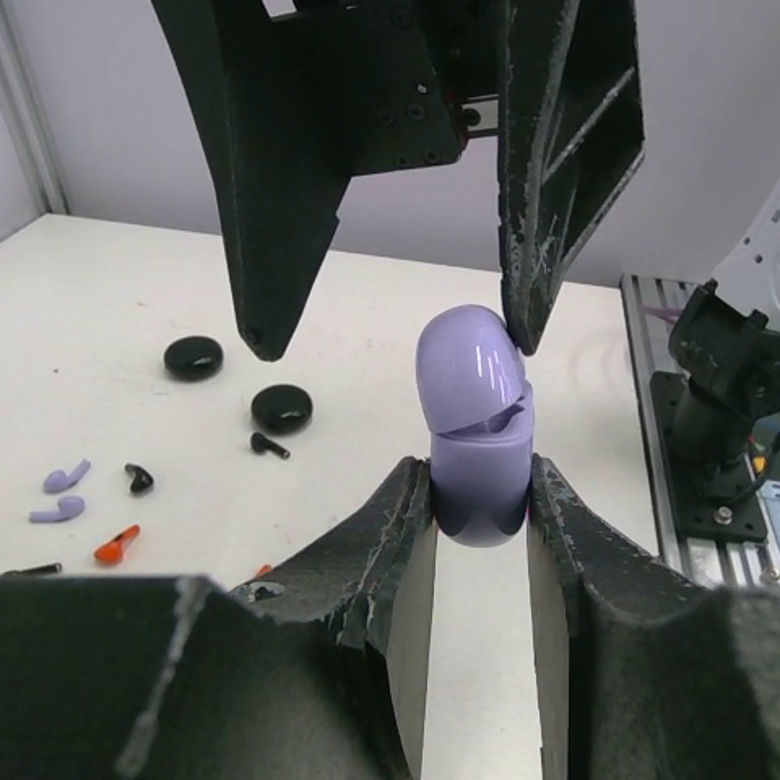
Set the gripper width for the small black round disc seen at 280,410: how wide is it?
4.8 cm
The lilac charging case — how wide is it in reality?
2.0 cm
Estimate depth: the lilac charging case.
12.2 cm
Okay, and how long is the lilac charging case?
4.8 cm
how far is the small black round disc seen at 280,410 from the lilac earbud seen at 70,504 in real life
15.7 cm
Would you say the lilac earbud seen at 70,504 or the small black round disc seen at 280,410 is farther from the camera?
The small black round disc
